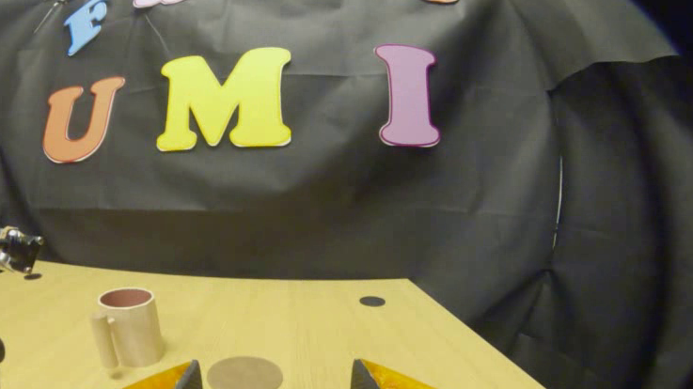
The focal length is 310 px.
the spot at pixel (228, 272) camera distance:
670 mm.
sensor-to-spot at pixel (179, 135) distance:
667 mm.
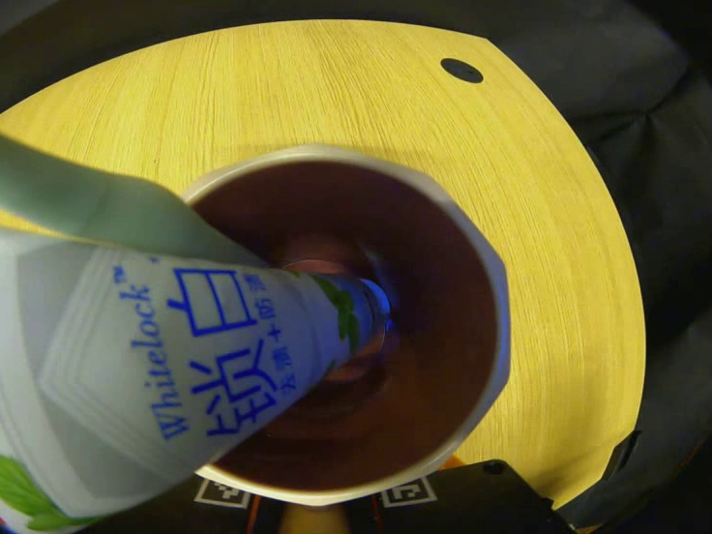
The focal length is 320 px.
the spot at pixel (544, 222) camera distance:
272 mm.
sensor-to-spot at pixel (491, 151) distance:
273 mm.
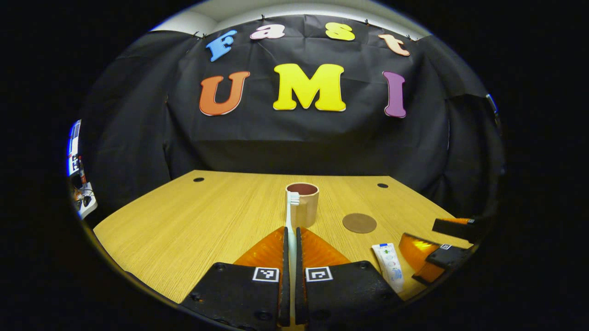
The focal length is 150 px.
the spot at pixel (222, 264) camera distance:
64 mm.
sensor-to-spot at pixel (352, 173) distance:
682 mm.
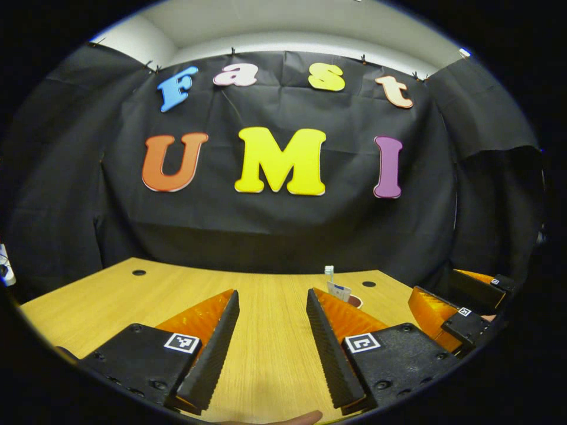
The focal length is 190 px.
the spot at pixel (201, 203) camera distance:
438 mm.
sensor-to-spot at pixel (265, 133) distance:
477 mm.
